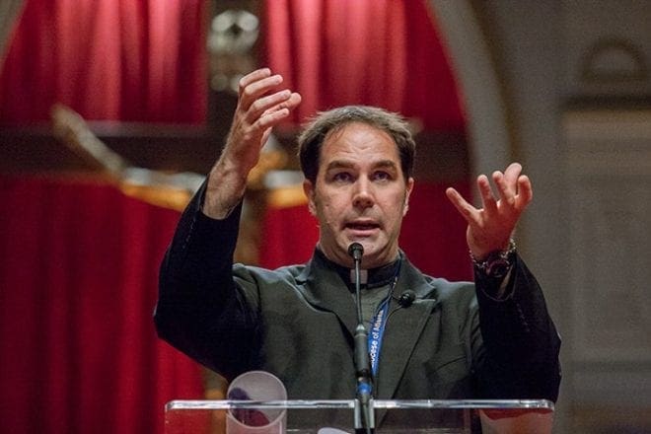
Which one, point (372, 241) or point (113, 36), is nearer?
point (372, 241)

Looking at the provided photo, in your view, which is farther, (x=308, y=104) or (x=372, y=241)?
(x=308, y=104)

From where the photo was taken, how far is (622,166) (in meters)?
10.2

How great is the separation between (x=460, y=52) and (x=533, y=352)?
19.3 ft

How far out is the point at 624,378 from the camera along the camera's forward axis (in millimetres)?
9906

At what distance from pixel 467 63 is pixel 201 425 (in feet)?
21.5

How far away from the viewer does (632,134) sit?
10219mm

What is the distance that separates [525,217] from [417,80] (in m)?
0.69

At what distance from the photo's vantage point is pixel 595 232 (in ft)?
33.4

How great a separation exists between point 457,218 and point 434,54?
640 millimetres

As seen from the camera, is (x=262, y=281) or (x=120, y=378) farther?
(x=120, y=378)

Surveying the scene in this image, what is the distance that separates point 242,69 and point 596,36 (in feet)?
4.79

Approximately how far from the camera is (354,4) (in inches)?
410

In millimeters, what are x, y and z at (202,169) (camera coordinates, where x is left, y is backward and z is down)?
(440, -9906, -171)

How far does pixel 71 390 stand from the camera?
10.2m

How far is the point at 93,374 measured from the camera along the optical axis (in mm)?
10281

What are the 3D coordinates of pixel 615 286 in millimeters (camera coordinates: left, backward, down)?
(-1058, -10070, 253)

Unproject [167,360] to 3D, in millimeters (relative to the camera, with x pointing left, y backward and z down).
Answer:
(586, -10227, 531)

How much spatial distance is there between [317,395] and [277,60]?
18.6ft

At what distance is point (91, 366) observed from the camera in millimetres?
10281

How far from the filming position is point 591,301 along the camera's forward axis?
10.1 meters
